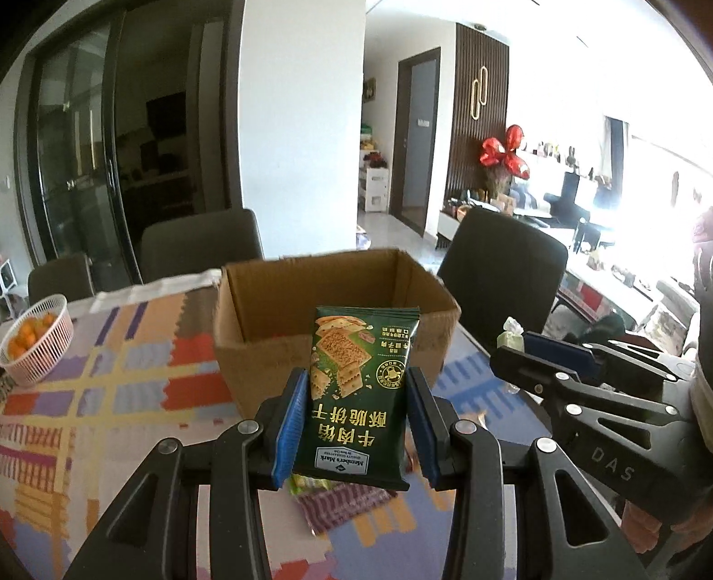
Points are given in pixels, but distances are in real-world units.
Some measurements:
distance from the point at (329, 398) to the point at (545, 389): 101 millimeters
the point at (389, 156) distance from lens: 3339 millimeters
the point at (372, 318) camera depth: 128 millimeters
